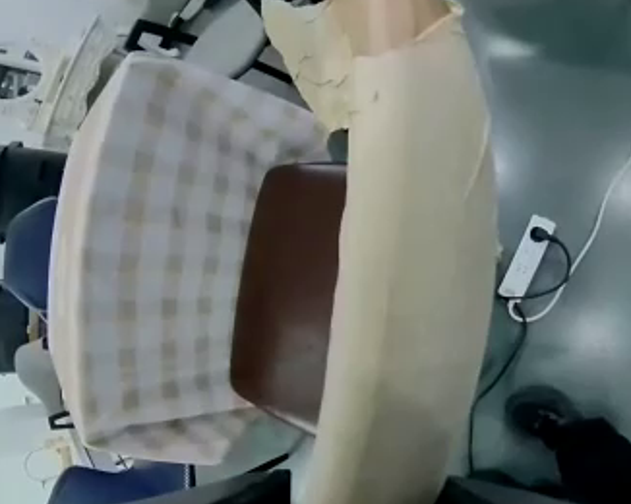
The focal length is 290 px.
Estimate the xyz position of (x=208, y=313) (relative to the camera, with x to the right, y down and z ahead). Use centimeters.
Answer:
(-20.4, 10.7, 53.8)

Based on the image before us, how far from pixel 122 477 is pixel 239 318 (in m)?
0.815

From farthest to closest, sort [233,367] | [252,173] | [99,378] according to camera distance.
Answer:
[252,173] > [233,367] > [99,378]

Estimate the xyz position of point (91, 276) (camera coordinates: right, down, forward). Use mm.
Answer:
(-325, 18, 387)

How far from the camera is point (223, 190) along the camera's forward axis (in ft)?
1.800

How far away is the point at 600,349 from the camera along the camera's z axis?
16.89 inches

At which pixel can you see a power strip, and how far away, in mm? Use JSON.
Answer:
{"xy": [531, 254], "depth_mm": 555}

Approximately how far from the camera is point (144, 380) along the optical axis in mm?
440

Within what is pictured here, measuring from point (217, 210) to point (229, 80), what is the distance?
0.745 ft

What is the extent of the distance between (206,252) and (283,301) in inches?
7.14

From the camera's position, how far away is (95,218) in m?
0.391

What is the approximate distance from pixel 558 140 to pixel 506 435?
2.424 feet

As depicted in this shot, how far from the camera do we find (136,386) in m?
0.428

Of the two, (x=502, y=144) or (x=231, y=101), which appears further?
(x=502, y=144)

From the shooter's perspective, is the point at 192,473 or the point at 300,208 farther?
the point at 192,473

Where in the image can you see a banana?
[397, 218]

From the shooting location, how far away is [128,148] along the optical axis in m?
0.417

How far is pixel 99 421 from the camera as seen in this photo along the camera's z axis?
37.4cm

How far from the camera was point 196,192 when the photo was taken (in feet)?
1.673
